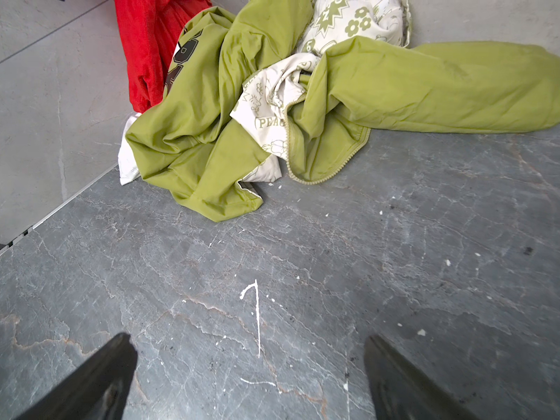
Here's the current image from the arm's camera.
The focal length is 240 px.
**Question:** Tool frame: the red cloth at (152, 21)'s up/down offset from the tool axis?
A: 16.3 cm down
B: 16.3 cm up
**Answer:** B

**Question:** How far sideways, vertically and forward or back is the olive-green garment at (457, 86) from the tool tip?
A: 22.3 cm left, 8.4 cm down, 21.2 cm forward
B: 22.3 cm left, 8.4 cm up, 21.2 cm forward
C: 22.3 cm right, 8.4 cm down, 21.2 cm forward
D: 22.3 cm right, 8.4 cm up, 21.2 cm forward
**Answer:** D

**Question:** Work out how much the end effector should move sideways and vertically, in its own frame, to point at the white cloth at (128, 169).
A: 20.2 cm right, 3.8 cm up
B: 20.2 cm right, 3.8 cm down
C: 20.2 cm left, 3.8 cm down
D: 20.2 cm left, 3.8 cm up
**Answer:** C

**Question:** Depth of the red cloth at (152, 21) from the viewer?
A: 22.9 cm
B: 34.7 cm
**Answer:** B

